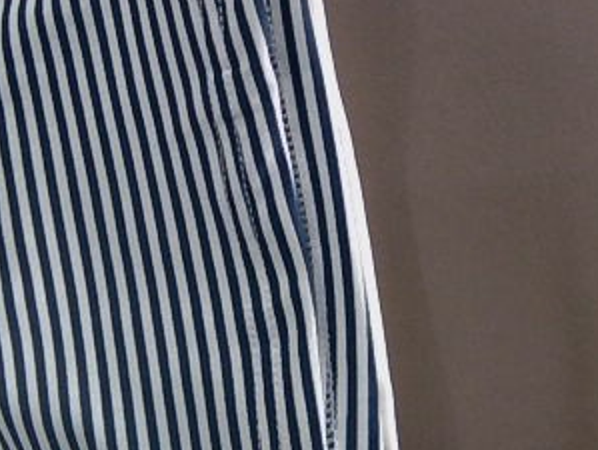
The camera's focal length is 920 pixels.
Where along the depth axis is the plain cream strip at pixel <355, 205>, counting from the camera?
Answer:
274 millimetres.
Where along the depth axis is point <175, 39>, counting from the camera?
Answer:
268 millimetres.
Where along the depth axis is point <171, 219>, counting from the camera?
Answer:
276 millimetres.
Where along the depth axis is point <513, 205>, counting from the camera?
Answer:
279 millimetres.
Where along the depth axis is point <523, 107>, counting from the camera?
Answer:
277 millimetres.
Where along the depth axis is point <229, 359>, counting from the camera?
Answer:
278 millimetres.
